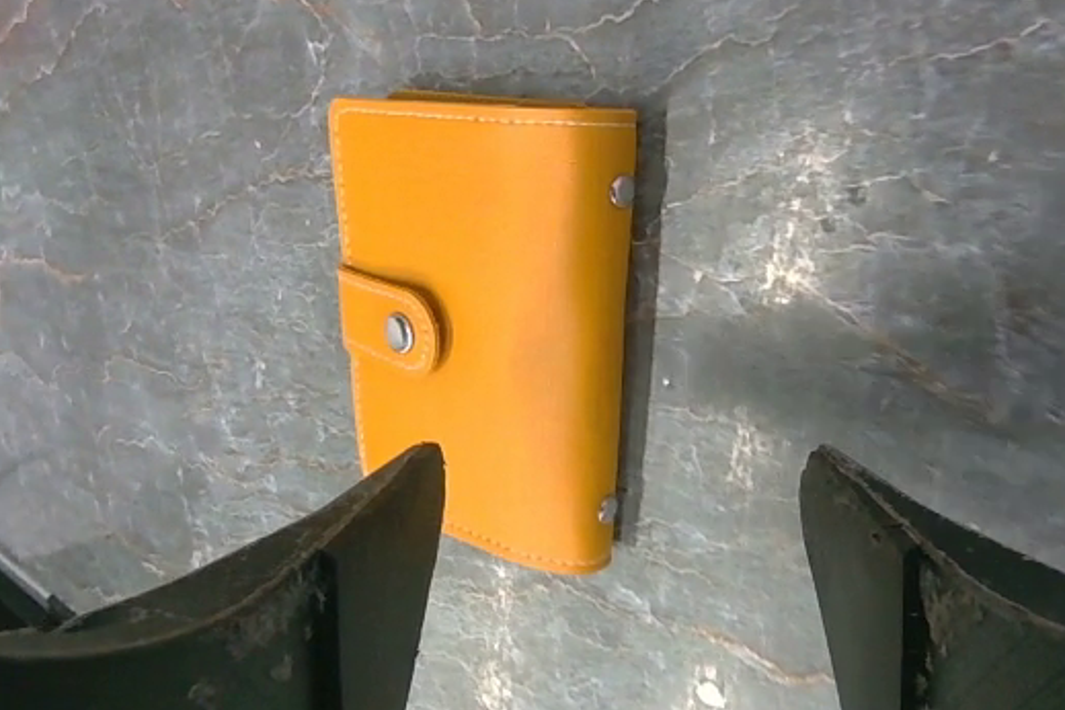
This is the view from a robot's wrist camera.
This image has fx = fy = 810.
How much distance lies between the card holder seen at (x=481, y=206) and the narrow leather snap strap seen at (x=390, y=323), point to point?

Approximately 3.8 cm.

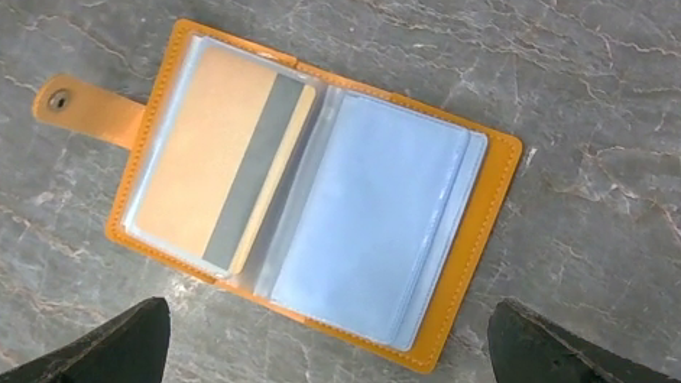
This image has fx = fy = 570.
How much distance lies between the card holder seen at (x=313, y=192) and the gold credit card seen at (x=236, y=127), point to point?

Approximately 4.3 cm.

